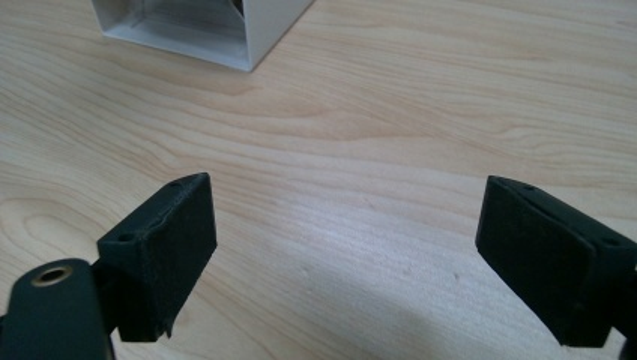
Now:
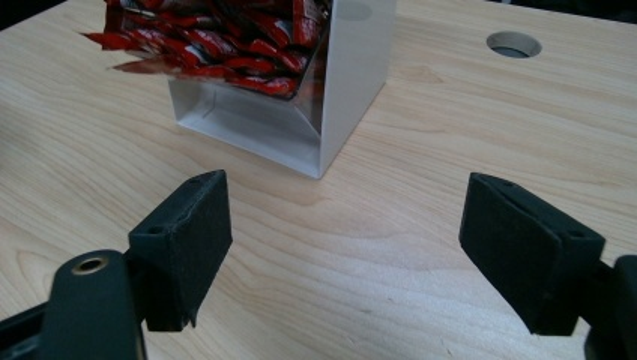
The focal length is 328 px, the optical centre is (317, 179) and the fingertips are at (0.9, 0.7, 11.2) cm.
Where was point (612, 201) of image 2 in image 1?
[543, 72]
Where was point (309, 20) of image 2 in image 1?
out of view
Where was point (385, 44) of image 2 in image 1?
out of view
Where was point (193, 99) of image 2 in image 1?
[121, 11]
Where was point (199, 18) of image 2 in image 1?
out of view
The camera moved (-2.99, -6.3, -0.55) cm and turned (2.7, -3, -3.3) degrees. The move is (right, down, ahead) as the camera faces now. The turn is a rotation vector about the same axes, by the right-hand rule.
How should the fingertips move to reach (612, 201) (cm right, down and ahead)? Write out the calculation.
Same point in image 1: (543, 72)
Lens distortion: small
Without the rotation = (543, 72) rotated by (-2.7, 3, 3.3) degrees = (572, 99)
Shift in y = 99 - 201 = -102 px
Pixels from centre = 99 - 179 = -80 px
Depth = (focal length * move down - pixels from centre * move ahead) / shift = (328 * (-6.3) - (-80) * (-0.55)) / (-102) = (-2066.4 - 44) / (-102) = -2110.4 / (-102) = 20.7 cm
Right of the camera: about 18.8 cm
Down from the camera: about 1.4 cm
From the fingertips = (right, down, depth) - fingertips = (18.8, 1.4, 20.7) - (0.9, 0.7, 11.2) = (17.9, 0.7, 9.5) cm
Is that point where the fingertips would close? no
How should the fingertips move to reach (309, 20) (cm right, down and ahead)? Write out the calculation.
Same point in image 1: out of view, so can't triangulate
Depth: about 15.8 cm
Right of the camera = (x - centre x) * depth / focal length = (309 - 317) * 15.8 / 328 = -0.4 cm
Down from the camera = (y - centre y) * depth / focal length = (20 - 179) * 15.8 / 328 = -7.7 cm
From the fingertips = (right, down, depth) - fingertips = (-0.4, -7.7, 15.8) - (0.9, 0.7, 11.2) = (-1.3, -8.4, 4.6) cm
Is that point where the fingertips would close? no
